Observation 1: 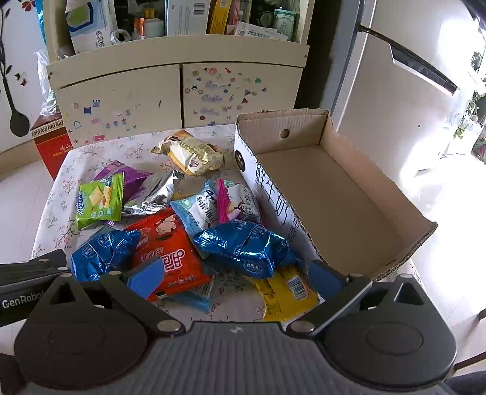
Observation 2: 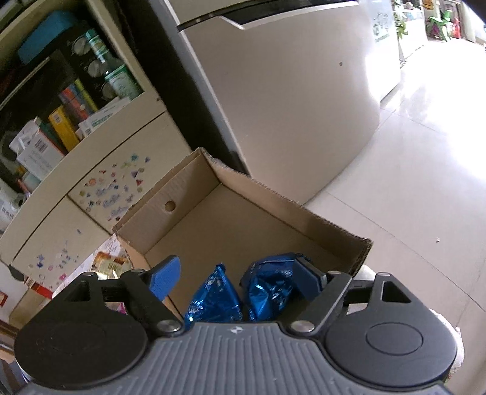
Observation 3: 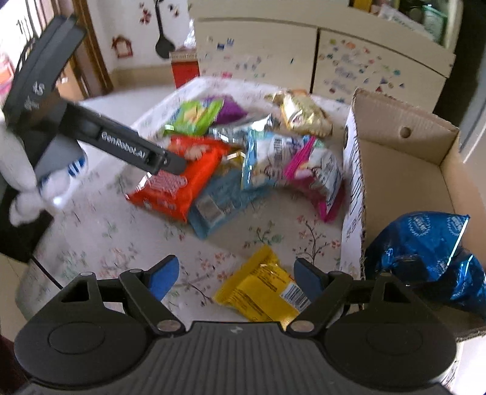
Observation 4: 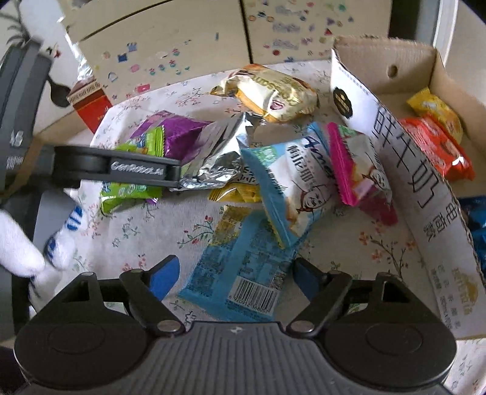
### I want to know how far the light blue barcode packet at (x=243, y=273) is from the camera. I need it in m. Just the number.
0.149

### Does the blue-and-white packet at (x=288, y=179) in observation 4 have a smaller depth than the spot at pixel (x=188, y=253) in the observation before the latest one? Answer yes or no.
yes

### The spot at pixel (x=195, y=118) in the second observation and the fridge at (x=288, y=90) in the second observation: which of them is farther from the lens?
spot at pixel (x=195, y=118) in the second observation

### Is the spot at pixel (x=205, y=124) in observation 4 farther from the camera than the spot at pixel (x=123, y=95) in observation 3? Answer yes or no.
no

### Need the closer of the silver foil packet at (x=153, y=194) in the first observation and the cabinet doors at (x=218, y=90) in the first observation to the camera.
silver foil packet

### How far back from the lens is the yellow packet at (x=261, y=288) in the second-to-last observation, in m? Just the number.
0.184

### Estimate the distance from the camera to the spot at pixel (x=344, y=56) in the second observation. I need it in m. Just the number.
0.439

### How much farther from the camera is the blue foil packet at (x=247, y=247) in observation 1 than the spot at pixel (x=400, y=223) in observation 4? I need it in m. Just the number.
0.051

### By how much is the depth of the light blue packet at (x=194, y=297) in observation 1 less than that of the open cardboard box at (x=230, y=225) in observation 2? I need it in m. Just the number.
0.117

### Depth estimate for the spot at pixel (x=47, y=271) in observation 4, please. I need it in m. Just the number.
0.198

